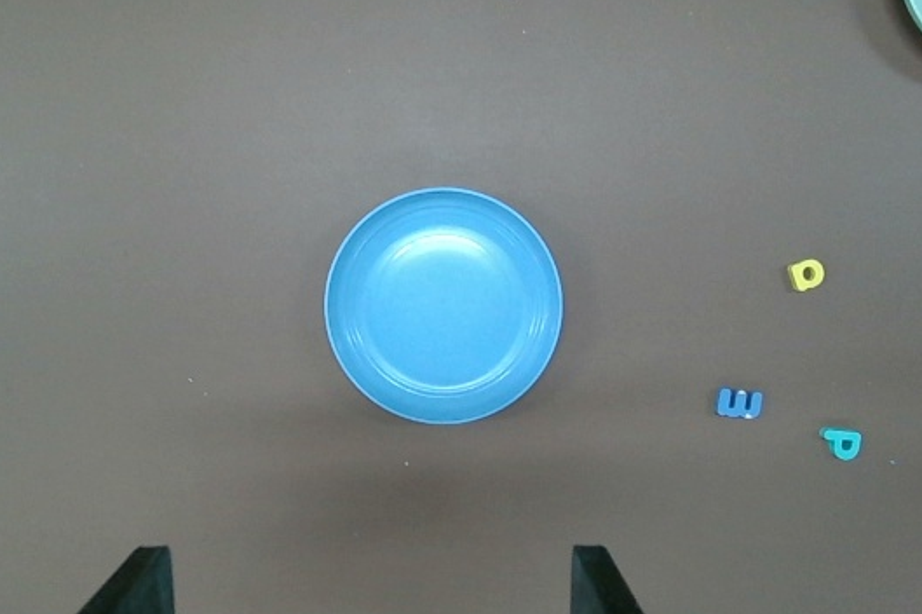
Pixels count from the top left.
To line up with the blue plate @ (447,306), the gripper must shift right.
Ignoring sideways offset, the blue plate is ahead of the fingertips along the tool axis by 42.1 centimetres.
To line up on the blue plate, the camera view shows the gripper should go up.
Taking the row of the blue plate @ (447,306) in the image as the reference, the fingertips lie below it.
